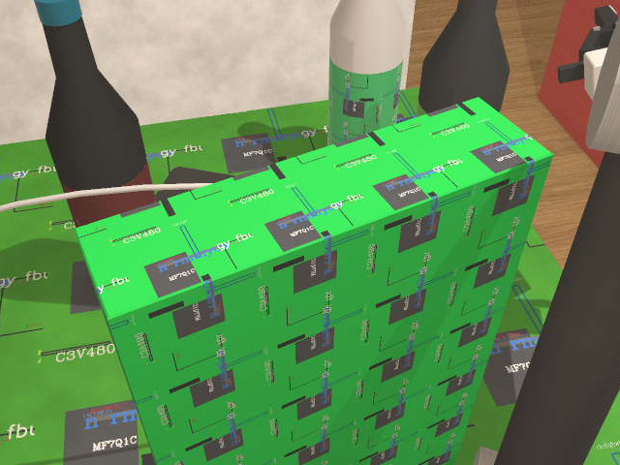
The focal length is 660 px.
range delta the bottle at (89, 123) minus the surface at (612, 40) = 24 cm
sensor-to-surface at (576, 402) distance = 32 cm
distance from camera to the surface at (319, 281) = 29 cm
distance camera to the surface at (420, 404) = 42 cm
camera depth of the surface at (379, 77) = 67 cm
the surface at (353, 123) z distance from camera = 71 cm
